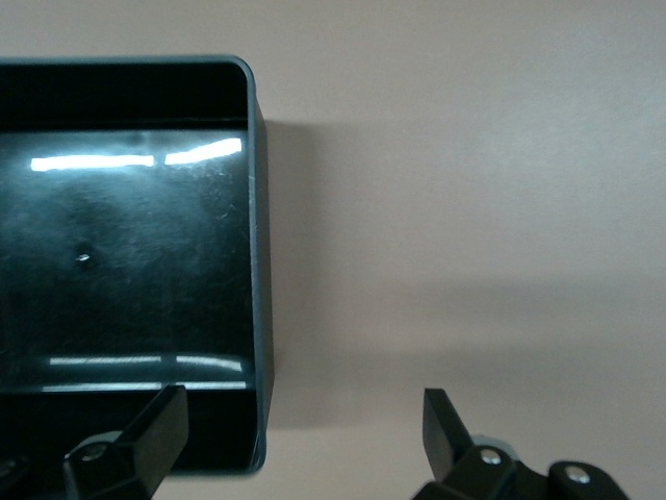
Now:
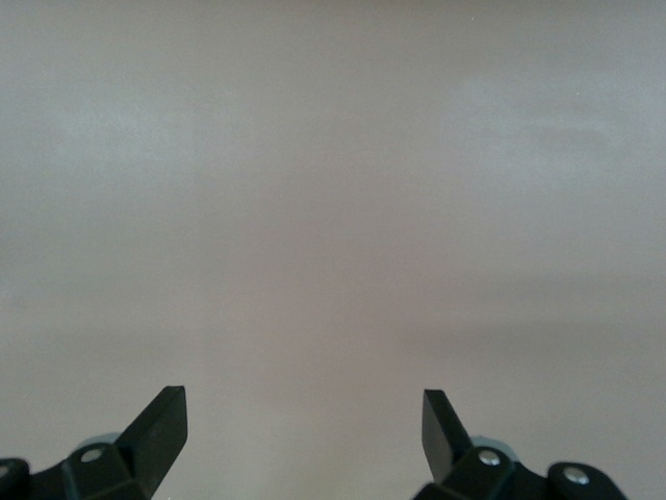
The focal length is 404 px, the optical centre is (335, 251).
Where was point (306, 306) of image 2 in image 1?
[315, 400]
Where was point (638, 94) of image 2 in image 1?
out of view
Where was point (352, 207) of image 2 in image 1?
[391, 232]
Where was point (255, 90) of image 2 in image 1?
[225, 36]
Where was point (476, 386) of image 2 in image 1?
out of view
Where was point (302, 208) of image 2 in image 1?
[306, 235]
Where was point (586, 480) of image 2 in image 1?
on the gripper
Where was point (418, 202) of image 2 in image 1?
[503, 221]
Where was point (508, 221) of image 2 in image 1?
[652, 250]
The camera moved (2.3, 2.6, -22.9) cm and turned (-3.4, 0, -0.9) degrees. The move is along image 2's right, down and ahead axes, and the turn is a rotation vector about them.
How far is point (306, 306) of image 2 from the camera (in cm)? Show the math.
In image 1: (315, 400)
Lens distortion: small
With the camera's turn undone = (315, 400) rotated by (3.4, 0, 0.9) degrees = (313, 373)
Disparity in y = 373 − 306 = 67 px
Pixels from centre = 373 − 251 = 122 px
Depth = (focal length × move down − pixels from centre × move ahead) / disparity = (404 × 2.6 − 122 × (-22.9)) / 67 = (1050.4 − (-2793.8)) / 67 = 3844.2 / 67 = 57.4 cm
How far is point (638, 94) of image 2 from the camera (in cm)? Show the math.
In image 1: out of view, so can't triangulate
Depth ≈ 53.4 cm
